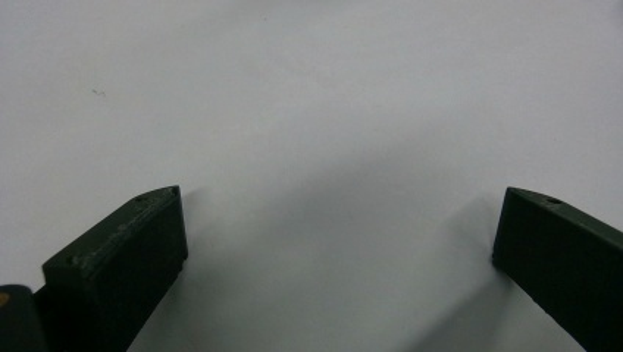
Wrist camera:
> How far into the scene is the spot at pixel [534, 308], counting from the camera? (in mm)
84 mm
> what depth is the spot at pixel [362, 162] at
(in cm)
11.6 cm
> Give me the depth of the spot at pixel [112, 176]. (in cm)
11.4 cm
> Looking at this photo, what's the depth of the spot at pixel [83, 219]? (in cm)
10.8 cm
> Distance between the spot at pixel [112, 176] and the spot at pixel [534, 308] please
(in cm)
13.9 cm
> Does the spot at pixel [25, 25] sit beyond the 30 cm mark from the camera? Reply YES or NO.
NO
